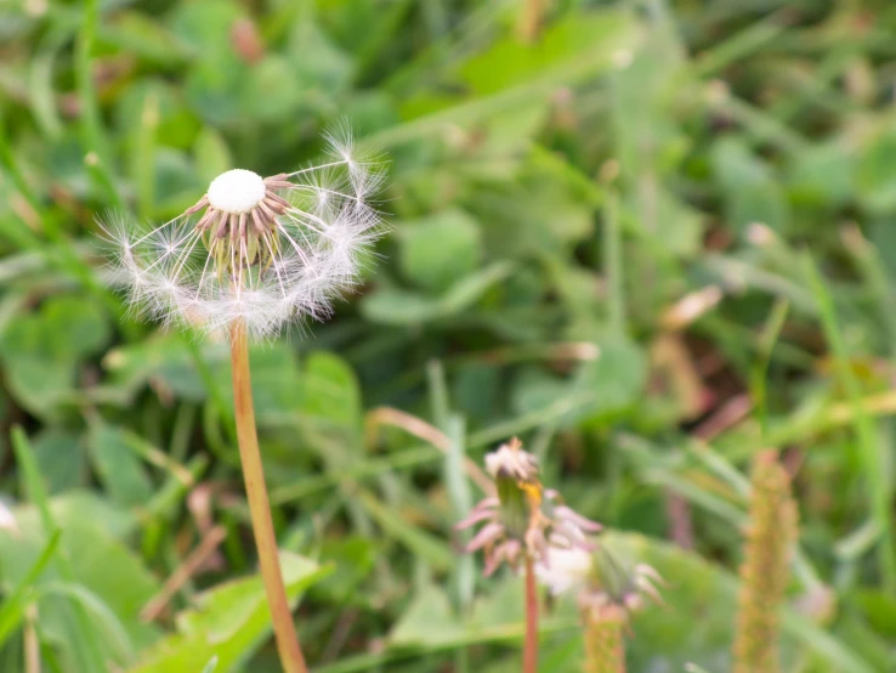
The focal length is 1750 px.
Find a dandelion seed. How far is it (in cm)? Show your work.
Location: (254, 247)
Edge pixels: (128, 290), (370, 205)
Span in the image = sqrt((370 - 128)^2 + (290 - 205)^2) = 256 px
Physical span ≈ 3.8 cm
Depth = focal length * physical span / span in the image = 1750 * 3.8 / 256 = 26.0 cm
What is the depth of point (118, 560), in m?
0.343
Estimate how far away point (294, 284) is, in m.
0.257
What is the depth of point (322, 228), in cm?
26.5
